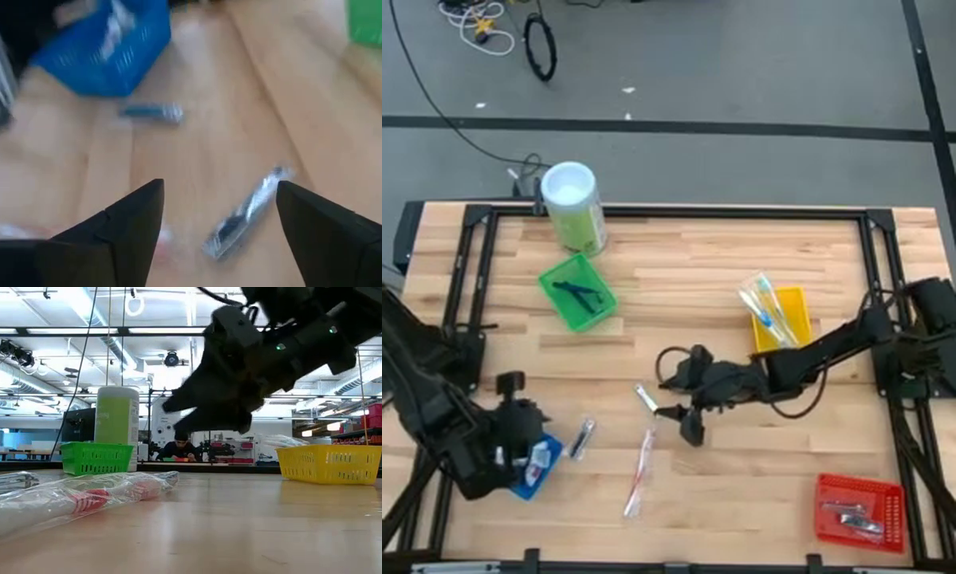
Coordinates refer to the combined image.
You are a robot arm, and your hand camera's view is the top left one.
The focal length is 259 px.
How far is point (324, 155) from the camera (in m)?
0.19
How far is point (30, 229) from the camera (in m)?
0.21
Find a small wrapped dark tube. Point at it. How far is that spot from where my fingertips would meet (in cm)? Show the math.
Where the fingertips would meet: pixel (226, 188), depth: about 10.9 cm
Small wrapped dark tube: pixel (245, 215), depth: about 17.5 cm
Forward = object depth - fingertip depth = 17.5 - 10.9 = 6.6 cm
Right of the fingertips: about 1.9 cm
Down from the fingertips: about 2.9 cm
Total distance = sqrt(forward^2 + right^2 + down^2) = sqrt(6.6^2 + 1.9^2 + 2.9^2) = 7.5 cm
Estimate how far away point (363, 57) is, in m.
0.24
